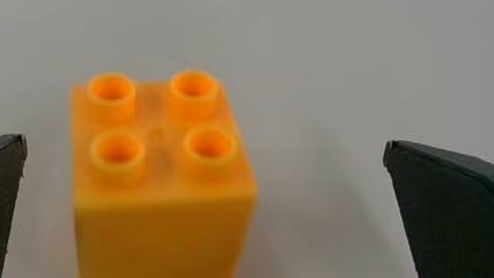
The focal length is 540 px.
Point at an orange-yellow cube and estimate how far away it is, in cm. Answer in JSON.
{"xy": [161, 205], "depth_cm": 9.4}
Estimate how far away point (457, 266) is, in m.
0.077
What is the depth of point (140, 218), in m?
0.095
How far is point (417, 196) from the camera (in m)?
0.090
